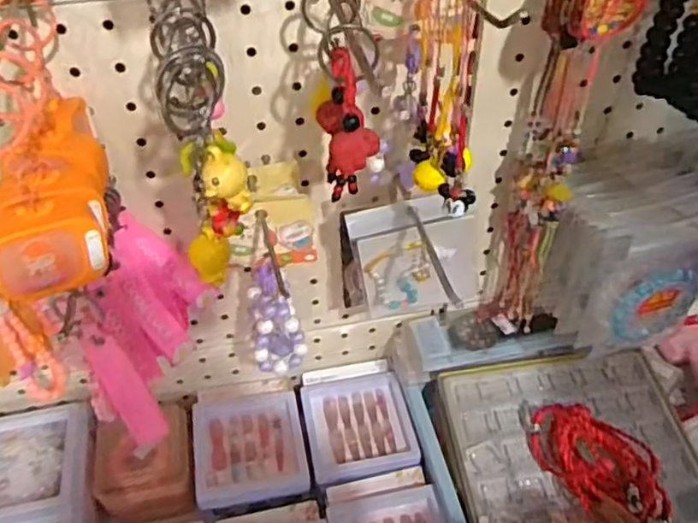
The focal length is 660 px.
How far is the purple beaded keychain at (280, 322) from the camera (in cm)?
46.2
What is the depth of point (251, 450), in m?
0.549
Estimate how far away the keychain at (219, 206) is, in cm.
30.3
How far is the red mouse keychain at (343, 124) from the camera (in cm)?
35.2
